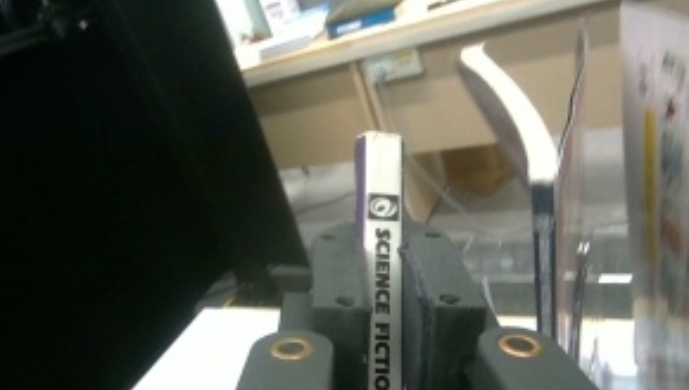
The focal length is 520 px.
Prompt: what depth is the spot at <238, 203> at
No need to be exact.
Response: 159 cm

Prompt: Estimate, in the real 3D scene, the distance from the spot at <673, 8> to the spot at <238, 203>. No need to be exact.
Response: 123 cm

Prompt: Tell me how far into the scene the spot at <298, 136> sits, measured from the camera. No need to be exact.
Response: 185 cm

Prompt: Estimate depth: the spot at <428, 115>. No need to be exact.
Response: 163 cm

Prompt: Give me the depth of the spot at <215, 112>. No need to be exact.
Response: 145 cm

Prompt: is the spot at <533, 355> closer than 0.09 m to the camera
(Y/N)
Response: Y

